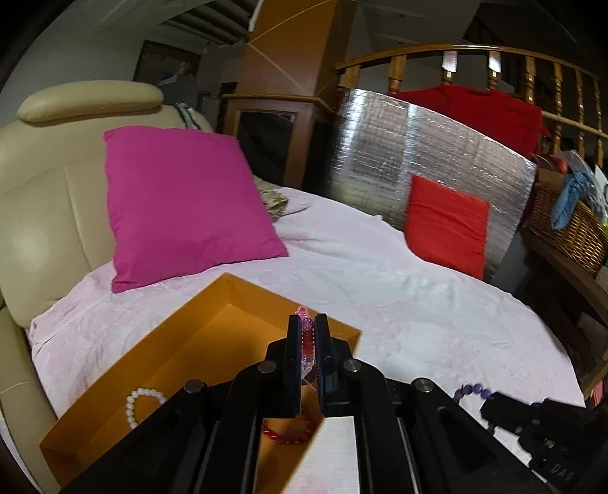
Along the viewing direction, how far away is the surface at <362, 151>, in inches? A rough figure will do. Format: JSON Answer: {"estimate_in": 38}
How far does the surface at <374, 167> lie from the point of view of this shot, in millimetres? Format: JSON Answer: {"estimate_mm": 967}
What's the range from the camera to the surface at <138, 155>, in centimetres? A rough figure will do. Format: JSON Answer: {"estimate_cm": 34}
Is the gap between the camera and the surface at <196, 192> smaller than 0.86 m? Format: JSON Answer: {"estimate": true}
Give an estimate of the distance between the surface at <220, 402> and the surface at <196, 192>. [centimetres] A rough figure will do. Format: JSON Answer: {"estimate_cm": 42}
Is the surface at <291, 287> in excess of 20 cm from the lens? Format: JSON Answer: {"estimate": true}
